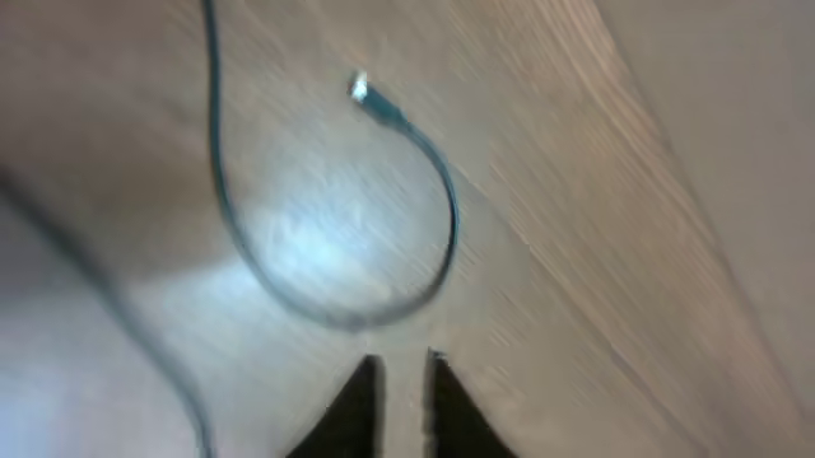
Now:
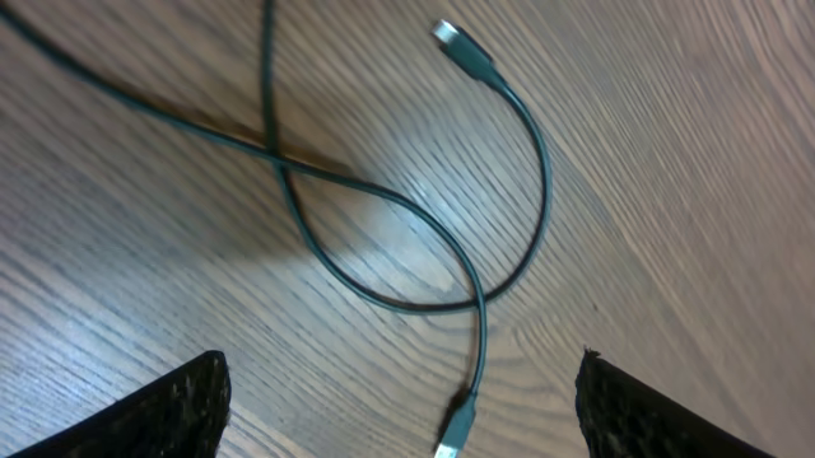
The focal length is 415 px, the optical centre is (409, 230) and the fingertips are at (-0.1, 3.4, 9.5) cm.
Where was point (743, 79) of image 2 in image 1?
[584, 109]
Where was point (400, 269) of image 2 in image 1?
[347, 288]
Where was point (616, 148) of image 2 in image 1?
[504, 169]
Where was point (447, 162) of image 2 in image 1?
[375, 196]
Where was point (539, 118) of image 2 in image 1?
[442, 153]
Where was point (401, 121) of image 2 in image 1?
[333, 167]
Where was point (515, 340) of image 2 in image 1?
[448, 333]
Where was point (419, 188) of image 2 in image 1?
[354, 221]
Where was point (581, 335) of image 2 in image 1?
[498, 322]
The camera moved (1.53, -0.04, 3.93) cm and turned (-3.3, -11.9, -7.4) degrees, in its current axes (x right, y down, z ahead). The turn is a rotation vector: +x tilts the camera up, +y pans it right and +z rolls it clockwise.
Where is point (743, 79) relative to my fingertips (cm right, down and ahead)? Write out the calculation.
Same point in image 1: (584, 109)
Lens distortion: small, but the point shifts too little to triangulate reliably
Estimated depth ≈ 23.3 cm
Right of the camera ≈ 19.0 cm
Down from the camera ≈ -8.6 cm
Offset = (right, down, depth) - fingertips = (19.0, -8.6, 23.3) - (-0.1, 3.4, 9.5) = (19.1, -12.0, 13.8) cm
Would the fingertips close on that exact spot? no
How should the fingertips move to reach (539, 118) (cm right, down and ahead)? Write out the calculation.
Same point in image 1: (442, 153)
Lens distortion: small
Corrected for the turn = (442, 153) rotated by (3.3, 11.9, 7.4) degrees = (544, 135)
Disparity in y = 135 - 118 = 17 px
Pixels from centre = 135 - 230 = -95 px
Depth = (focal length × move down - pixels from centre × move ahead) / disparity = (415 × (-0.04) - (-95) × 3.93) / 17 = (-16.6 - (-373.35)) / 17 = 356.75 / 17 = 21.0 cm
Right of the camera = (x - centre x) × depth / focal length = (539 - 409) × 21.0 / 415 = 6.6 cm
Down from the camera = (y - centre y) × depth / focal length = (118 - 230) × 21.0 / 415 = -5.7 cm
Offset = (right, down, depth) - fingertips = (6.6, -5.7, 21.0) - (-0.1, 3.4, 9.5) = (6.7, -9.1, 11.5) cm
Would the fingertips close on that exact spot? no
